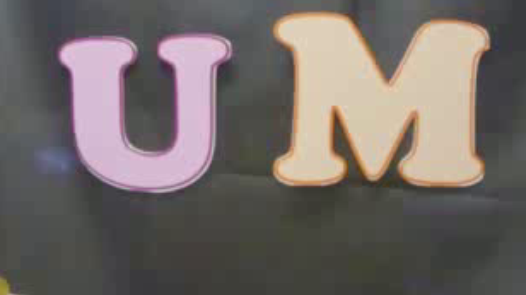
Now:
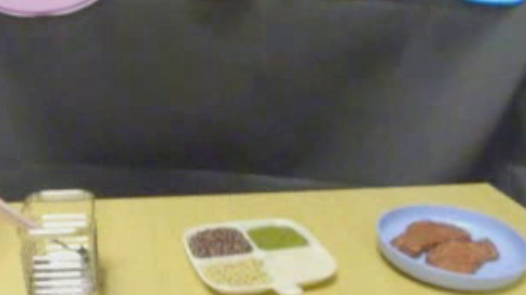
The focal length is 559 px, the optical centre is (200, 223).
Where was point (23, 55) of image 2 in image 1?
[122, 228]
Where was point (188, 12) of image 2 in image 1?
[279, 203]
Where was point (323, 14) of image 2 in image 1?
[416, 209]
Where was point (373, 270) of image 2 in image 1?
out of view
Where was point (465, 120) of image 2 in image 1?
out of view
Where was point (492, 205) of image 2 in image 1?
out of view
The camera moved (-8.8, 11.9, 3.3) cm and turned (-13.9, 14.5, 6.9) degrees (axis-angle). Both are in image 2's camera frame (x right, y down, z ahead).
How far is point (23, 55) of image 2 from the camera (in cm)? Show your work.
Same point in image 1: (122, 228)
Lens distortion: too large to triangulate
Depth by eye: about 77.6 cm
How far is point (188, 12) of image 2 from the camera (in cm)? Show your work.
Same point in image 1: (279, 203)
Lens distortion: too large to triangulate
Depth by eye: about 77.6 cm
